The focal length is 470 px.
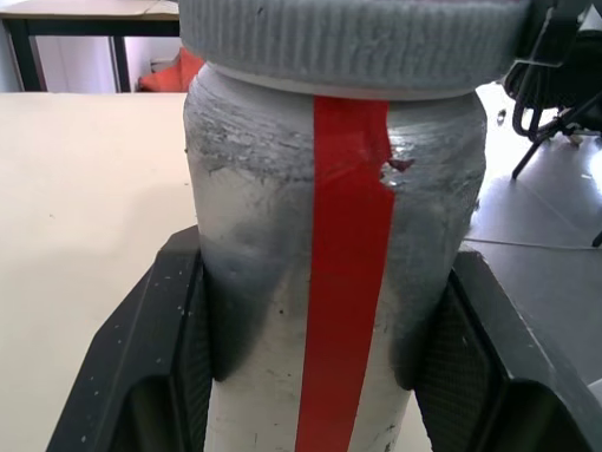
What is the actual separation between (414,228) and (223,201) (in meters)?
0.026

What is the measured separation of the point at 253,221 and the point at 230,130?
0.012 meters

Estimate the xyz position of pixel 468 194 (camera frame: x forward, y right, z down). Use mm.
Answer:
(66, 23, -4)

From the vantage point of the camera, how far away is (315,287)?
64mm

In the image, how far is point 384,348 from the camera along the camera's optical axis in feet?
0.237

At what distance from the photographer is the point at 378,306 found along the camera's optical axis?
0.220ft

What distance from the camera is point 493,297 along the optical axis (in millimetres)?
71

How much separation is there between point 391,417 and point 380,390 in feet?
0.035

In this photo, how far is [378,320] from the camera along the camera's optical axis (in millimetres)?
68

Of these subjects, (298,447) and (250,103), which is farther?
(298,447)

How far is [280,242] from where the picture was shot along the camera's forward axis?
2.46 inches

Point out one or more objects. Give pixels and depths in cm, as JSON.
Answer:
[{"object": "jar", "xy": [334, 276], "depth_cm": 6.4}]

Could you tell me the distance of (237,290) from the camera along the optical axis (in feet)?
0.229

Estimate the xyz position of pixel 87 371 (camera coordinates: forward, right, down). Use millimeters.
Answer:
(61, -28, 19)

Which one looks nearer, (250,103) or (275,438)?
(250,103)

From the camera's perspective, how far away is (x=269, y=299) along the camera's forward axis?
0.067 metres
